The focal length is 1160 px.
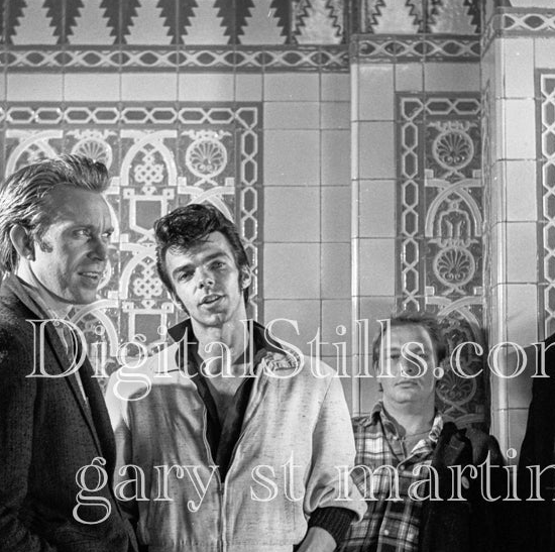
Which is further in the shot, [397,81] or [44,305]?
[397,81]

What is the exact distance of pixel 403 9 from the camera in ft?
10.5

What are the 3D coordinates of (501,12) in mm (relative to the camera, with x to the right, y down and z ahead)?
(576, -678, 3014)

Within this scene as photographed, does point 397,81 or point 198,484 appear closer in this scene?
point 198,484

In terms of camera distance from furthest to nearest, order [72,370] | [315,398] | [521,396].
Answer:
[521,396], [315,398], [72,370]

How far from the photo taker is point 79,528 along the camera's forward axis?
6.56 feet

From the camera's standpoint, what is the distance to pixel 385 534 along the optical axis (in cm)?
275

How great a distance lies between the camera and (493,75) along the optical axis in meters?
3.05

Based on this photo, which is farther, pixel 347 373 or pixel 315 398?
pixel 347 373

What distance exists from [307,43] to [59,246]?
4.31 ft

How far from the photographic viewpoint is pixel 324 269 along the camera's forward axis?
3183 millimetres

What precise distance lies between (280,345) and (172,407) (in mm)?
276

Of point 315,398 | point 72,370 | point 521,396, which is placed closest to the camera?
point 72,370

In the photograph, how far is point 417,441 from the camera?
2831mm

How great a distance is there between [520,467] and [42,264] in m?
1.28

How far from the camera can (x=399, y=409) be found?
113 inches

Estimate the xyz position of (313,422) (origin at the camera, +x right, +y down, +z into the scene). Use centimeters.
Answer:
(8, 31, 247)

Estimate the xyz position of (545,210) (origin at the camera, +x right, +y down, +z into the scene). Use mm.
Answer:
(683, -167, 2959)

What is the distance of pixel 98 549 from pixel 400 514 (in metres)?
0.97

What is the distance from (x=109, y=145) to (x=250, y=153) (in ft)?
1.28

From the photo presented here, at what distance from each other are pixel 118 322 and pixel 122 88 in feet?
2.15

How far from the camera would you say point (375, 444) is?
2.83 m

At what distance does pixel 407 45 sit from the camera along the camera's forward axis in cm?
320
